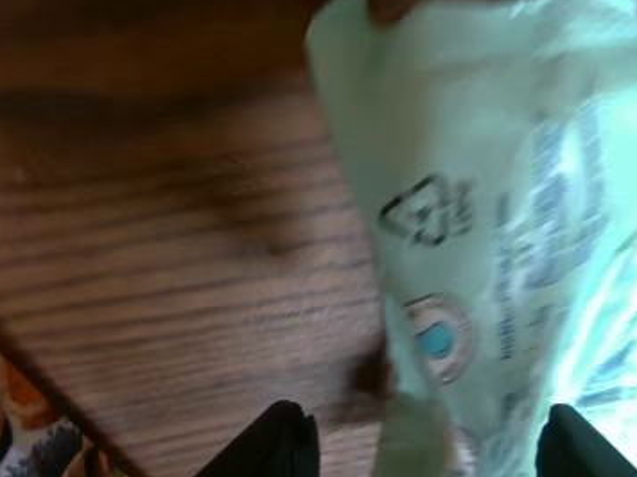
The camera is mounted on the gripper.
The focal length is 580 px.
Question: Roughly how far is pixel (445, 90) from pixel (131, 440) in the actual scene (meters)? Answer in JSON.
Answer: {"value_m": 0.102}

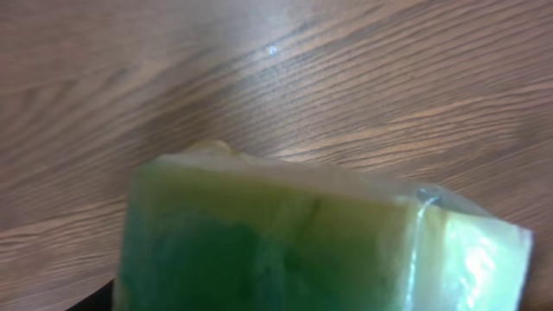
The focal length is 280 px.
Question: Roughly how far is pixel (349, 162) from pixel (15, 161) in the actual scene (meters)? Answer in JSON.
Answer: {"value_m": 0.337}

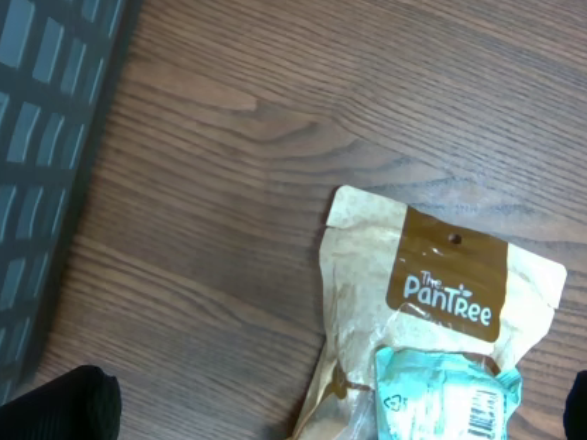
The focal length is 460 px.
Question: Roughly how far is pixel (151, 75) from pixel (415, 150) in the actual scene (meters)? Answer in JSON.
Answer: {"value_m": 0.172}

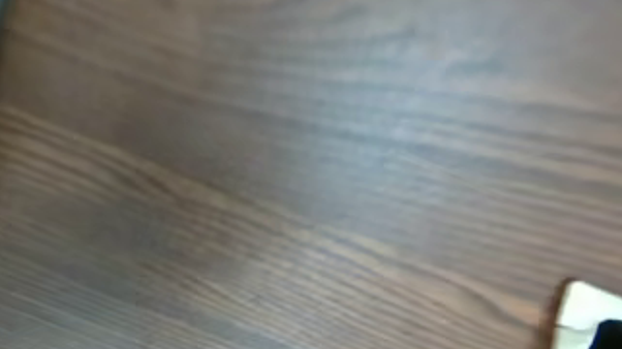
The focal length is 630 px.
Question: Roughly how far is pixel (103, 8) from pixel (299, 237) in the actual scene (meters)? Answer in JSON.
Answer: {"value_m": 0.168}

